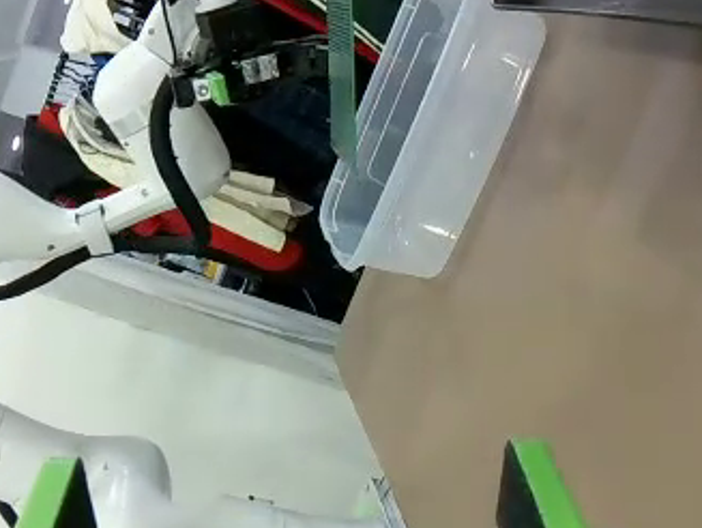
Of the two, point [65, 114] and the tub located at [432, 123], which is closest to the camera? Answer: the tub located at [432, 123]
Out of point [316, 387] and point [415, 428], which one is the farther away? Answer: point [316, 387]
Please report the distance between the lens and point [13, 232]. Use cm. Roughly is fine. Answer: 77 cm
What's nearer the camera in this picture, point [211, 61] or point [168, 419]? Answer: point [211, 61]
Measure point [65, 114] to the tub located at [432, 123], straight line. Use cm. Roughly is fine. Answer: 154 cm
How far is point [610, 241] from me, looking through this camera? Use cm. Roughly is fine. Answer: 55 cm
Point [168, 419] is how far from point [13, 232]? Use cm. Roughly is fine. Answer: 134 cm
